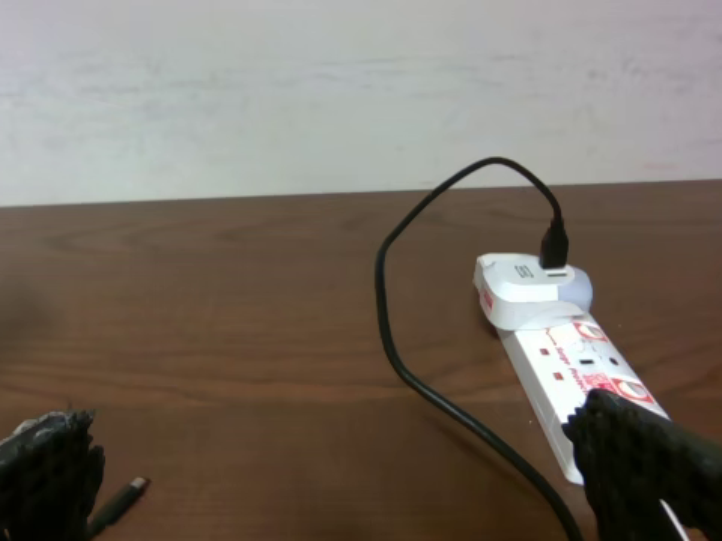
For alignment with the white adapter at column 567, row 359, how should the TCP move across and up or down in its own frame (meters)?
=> 0.151 meters right, then 0.102 meters down
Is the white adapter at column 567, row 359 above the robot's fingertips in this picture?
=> yes
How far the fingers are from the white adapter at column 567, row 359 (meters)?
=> ~0.252 meters
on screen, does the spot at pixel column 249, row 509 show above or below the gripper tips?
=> below
